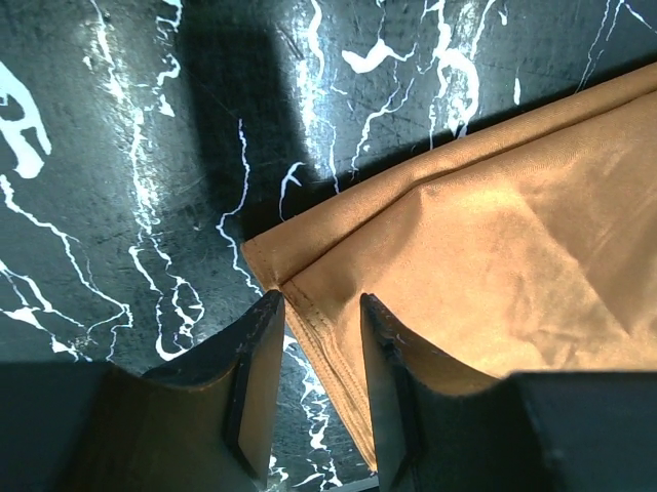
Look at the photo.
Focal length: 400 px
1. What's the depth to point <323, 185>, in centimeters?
About 15.3 centimeters from the camera.
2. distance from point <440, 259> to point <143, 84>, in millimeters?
I'd say 139 millimeters.
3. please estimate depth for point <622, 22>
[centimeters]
14.5 centimeters or so.
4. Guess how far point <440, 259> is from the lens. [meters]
0.187 meters, roughly.
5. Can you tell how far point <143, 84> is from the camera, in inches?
Looks like 4.7 inches.
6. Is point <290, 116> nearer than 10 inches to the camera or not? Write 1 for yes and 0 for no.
1
